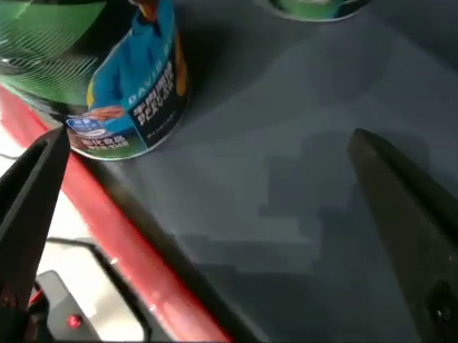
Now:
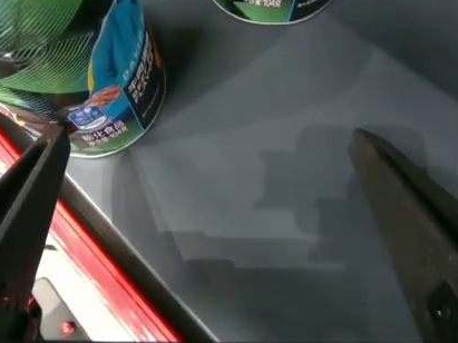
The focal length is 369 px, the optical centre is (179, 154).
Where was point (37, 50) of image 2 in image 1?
moved
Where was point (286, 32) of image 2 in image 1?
[327, 29]
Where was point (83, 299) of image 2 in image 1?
[90, 292]
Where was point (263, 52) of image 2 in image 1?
[306, 49]
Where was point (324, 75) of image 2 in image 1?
[369, 74]
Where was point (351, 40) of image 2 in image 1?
[396, 39]
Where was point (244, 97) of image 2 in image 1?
[287, 94]
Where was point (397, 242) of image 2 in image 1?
on the gripper
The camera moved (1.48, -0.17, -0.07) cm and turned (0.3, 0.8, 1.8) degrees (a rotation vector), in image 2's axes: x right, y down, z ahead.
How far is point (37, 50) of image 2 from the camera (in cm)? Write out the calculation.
Match in image 1: it moved, so can't triangulate
Estimated depth ~ 8.4 cm
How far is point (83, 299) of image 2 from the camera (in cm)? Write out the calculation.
Match in image 1: (90, 292)
Lens distortion: small
Corrected for the turn = (90, 292) rotated by (-0.3, -0.8, -1.8) degrees = (89, 298)
Shift in x = 89 - 83 = 6 px, too small to triangulate
Estimated depth ~ 84.9 cm
